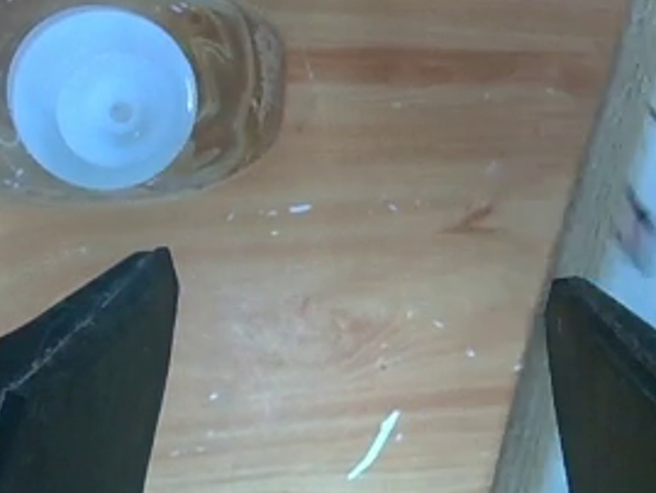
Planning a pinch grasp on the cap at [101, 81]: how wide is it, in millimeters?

30 millimeters

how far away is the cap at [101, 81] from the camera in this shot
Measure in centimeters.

14.2 centimeters

